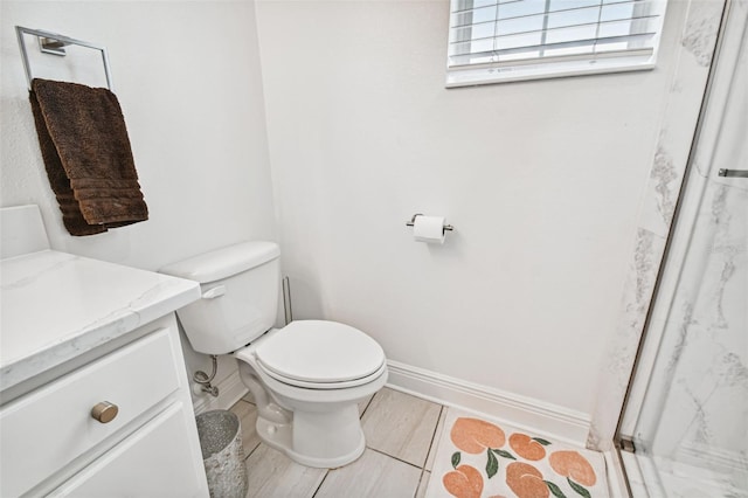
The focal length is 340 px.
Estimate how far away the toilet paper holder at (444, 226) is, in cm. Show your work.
Edges: (409, 219), (453, 229)
Actual size ≈ 17.7 cm
Apparent size = √((453 - 409)² + (229 - 219)²) = 45 px
Depth = focal length × actual size / apparent size = 340 × 17.7 / 45 = 133.7 cm
